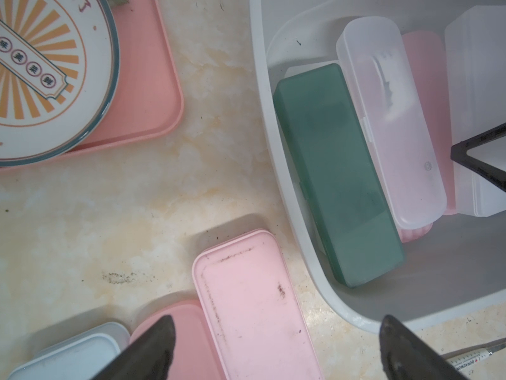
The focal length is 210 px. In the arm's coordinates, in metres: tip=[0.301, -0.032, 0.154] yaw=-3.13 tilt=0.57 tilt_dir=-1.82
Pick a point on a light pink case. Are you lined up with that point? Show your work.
Light pink case: at (239, 272)
Spot straight below the gripper: (250, 264)
Gap right in the picture ~ -0.011 m
Gap up in the picture ~ -0.006 m
Picture right, in the arm's axes = (cos(yaw), sin(yaw)) = (cos(-3.13), sin(-3.13)) = (-1.000, -0.012)
Picture up, in the arm's axes = (-sin(yaw), cos(yaw)) = (0.012, -1.000)
Move = gap right * picture right + gap up * picture up = -0.011 * (-1.000, -0.012) + (-0.006) * (0.012, -1.000) = (0.011, 0.006) m
Goal = tip + move = (0.301, -0.032) + (0.011, 0.006) = (0.312, -0.026) m
Distance to move = sqrt(0.011**2 + 0.006**2) = 0.013 m
Lined up (within 0.02 m)? 0.013 < 0.02, so yes
